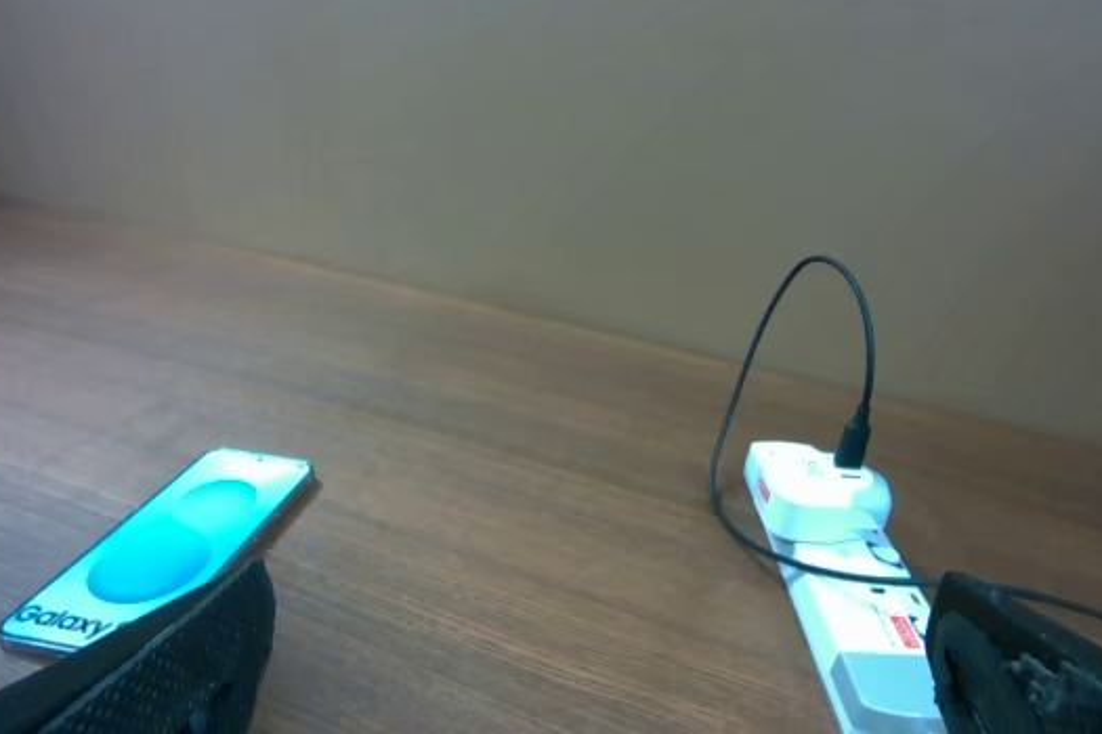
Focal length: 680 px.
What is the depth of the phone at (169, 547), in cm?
31.8
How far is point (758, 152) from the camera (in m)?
0.559
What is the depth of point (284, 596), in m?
0.324
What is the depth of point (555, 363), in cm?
58.5
